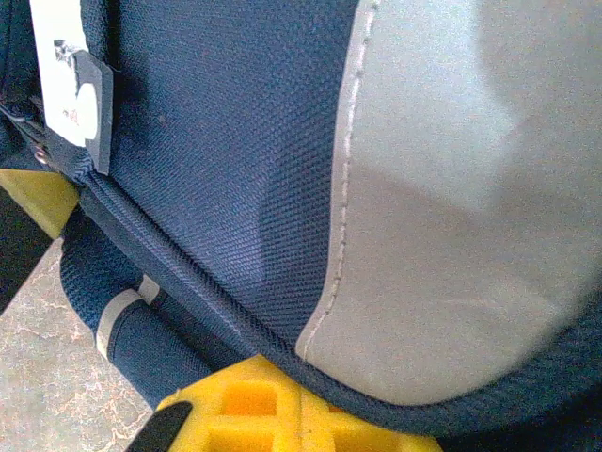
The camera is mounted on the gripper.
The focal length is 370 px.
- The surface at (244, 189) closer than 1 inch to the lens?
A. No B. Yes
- A.
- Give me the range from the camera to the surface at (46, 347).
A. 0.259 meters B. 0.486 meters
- A.
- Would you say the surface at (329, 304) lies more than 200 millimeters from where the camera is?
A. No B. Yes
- A.
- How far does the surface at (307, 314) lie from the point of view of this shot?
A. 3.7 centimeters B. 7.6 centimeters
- B.
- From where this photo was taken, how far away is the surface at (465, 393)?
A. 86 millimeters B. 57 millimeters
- B.
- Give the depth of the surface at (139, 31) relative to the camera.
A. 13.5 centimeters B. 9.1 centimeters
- B.
